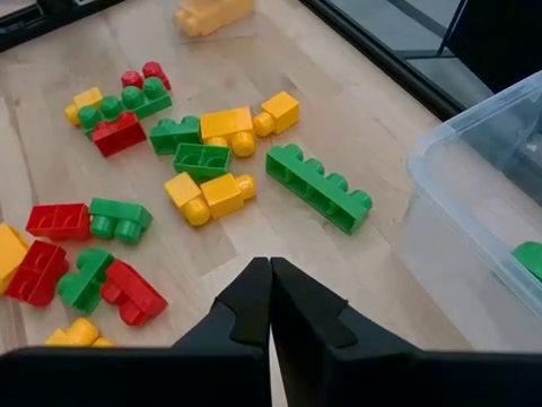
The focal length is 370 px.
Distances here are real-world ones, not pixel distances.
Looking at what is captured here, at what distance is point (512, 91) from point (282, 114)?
232 mm

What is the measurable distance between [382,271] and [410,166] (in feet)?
0.484

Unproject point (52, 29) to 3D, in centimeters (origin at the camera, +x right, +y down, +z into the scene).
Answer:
(-39.7, -31.6, 62.4)

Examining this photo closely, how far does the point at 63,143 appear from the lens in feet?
1.590

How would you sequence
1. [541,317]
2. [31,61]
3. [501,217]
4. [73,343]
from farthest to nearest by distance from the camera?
[31,61] → [501,217] → [73,343] → [541,317]

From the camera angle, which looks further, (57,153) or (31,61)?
(31,61)

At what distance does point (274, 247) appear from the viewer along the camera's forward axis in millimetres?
394

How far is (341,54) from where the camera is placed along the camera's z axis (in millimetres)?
542

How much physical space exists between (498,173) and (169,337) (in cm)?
38.9

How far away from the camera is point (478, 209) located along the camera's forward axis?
1.320ft

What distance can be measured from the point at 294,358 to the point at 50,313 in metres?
0.381

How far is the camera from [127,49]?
22.98 inches

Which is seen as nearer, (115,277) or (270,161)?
(115,277)

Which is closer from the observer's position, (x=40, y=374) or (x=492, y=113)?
(x=40, y=374)

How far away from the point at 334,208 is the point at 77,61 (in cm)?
49.2

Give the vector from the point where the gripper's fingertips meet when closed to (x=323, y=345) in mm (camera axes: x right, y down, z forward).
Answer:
(9, 4, -49)

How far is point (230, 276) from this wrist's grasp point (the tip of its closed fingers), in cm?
27.8

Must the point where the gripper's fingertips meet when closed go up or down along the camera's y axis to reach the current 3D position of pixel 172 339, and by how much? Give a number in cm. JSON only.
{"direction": "down", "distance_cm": 11.4}

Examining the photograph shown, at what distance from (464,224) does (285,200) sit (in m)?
0.211

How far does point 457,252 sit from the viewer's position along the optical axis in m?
0.283

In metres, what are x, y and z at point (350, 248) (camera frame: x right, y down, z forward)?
(0.082, 0.047, 0.390)

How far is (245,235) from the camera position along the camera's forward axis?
40.1 centimetres

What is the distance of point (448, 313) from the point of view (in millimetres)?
347

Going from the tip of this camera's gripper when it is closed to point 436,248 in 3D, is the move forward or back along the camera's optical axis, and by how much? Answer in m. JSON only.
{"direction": "forward", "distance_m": 0.197}

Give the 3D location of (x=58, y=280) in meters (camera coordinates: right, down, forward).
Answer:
(-0.228, 0.083, 0.367)

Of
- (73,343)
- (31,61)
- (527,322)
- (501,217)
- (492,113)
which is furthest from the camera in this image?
(31,61)

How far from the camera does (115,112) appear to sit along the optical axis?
47.1 centimetres
